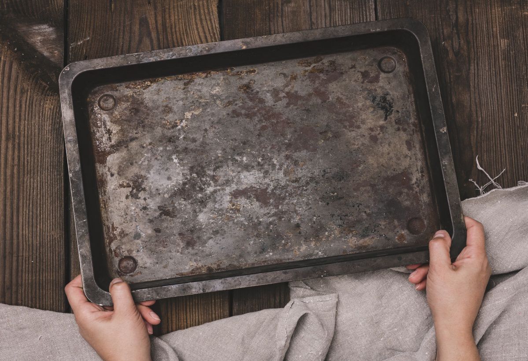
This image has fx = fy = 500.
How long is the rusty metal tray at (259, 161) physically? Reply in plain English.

I'd guess 0.450 m.

